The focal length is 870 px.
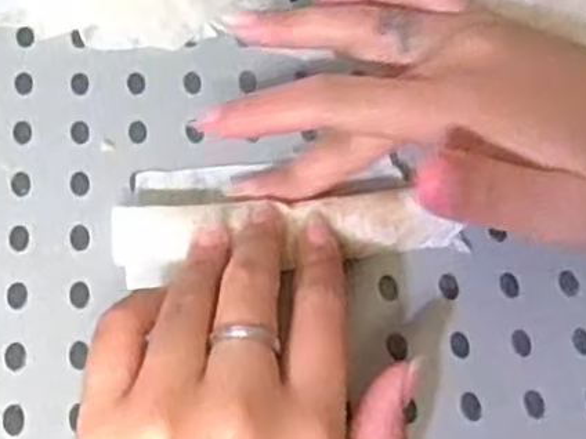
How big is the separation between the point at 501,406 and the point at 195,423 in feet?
0.400

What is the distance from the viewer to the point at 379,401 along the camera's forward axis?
252 millimetres

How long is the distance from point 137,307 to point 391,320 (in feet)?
0.313

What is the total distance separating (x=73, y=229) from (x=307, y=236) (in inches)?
3.18

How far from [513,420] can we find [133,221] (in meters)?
0.139

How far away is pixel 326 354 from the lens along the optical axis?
0.801ft

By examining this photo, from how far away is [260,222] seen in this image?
11.32 inches

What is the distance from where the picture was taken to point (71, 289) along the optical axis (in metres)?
0.286

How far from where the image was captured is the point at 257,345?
233 millimetres

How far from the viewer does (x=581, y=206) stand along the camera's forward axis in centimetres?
25.8

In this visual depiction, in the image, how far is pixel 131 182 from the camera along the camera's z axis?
0.305 meters

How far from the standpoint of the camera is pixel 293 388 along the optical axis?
235mm

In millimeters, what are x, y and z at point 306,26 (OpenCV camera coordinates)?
(3, -64, 294)

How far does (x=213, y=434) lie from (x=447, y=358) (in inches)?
4.36

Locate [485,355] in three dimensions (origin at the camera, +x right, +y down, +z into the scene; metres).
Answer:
(0.063, 0.046, 0.302)

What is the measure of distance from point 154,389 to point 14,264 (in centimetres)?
9.1

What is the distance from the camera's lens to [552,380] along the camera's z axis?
302 mm

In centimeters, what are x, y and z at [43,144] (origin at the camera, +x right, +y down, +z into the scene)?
(-9.0, -2.7, 30.7)
